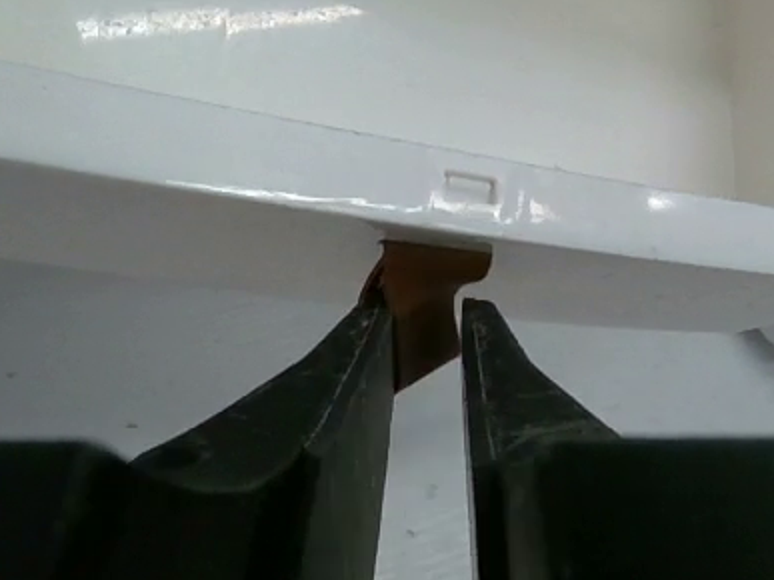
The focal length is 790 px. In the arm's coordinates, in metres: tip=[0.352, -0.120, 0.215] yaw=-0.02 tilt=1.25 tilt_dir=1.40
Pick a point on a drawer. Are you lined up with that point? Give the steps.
Drawer: pixel (433, 191)
Going straight down, the gripper lands at: (426, 315)
Gap right in the picture ≈ -0.008 m
Gap up in the picture ≈ 0.016 m
Picture right, in the arm's axes = (cos(yaw), sin(yaw)) = (cos(-0.02), sin(-0.02)) = (1.000, -0.020)
Picture up, in the arm's axes = (-sin(yaw), cos(yaw)) = (0.020, 1.000)
Move = gap right × picture right + gap up × picture up = -0.008 × (1.000, -0.020) + 0.016 × (0.020, 1.000) = (-0.008, 0.016) m
Target = tip + move = (0.352, -0.120) + (-0.008, 0.016) = (0.344, -0.104) m
Length of the move = √((-0.008)² + 0.016²) = 0.018 m
Lined up (within 0.02 m)? 0.018 < 0.02, so yes
